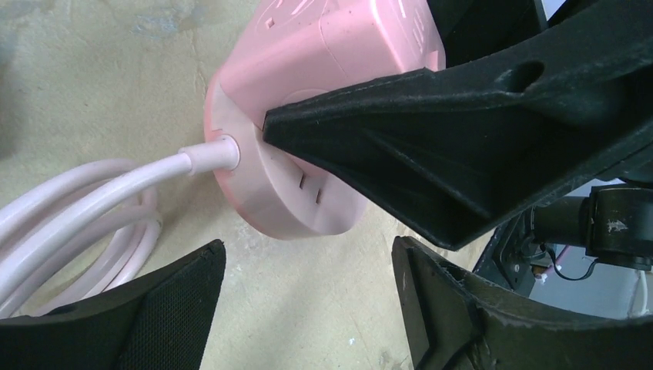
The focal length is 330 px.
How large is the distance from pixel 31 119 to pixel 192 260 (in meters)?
0.12

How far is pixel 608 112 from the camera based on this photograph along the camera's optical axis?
0.07 meters

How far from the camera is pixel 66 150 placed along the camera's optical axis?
0.16 m

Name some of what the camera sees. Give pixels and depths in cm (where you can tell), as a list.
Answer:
- round pink plug (285,177): 13.1 cm
- pink cord (92,193)

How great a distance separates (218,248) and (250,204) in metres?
0.02

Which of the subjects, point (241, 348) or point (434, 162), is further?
point (241, 348)

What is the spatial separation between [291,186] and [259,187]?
1.3 cm

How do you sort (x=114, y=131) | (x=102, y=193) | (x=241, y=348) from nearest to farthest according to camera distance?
1. (x=102, y=193)
2. (x=114, y=131)
3. (x=241, y=348)

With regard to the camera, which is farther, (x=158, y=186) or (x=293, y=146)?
(x=158, y=186)

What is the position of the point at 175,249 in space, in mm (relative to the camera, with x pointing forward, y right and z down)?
(190, -91, 36)

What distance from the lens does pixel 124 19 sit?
0.17 meters

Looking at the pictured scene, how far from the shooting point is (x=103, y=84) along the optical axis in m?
0.17

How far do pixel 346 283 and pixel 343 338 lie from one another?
0.149 ft

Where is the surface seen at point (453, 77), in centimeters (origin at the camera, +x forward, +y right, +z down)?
(8.3, 3.1, -2.8)

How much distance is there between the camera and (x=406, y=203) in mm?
117

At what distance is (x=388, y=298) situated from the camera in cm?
29.7

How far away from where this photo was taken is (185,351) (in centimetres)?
10.3

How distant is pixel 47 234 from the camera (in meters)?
0.09
